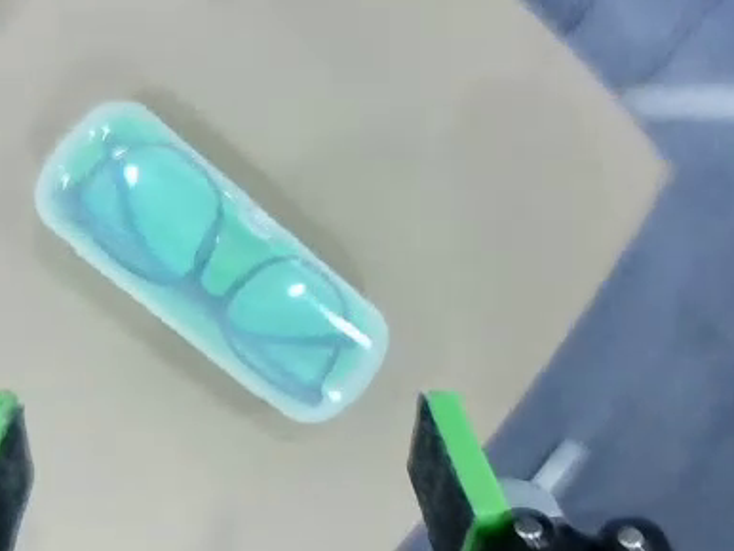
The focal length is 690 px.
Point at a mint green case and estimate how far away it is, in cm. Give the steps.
Position in the image: (126, 192)
Endpoints: (65, 139), (359, 395)
Size in pixels = √((359 − 65)² + (395 − 139)²) = 390 px
Physical size ≈ 16.0 cm
Distance from the camera = focal length × physical size ÷ size in pixels = 690 × 16.0 ÷ 390 = 28.3 cm
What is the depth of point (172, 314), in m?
0.28
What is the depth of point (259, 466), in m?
0.32
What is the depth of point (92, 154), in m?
0.26
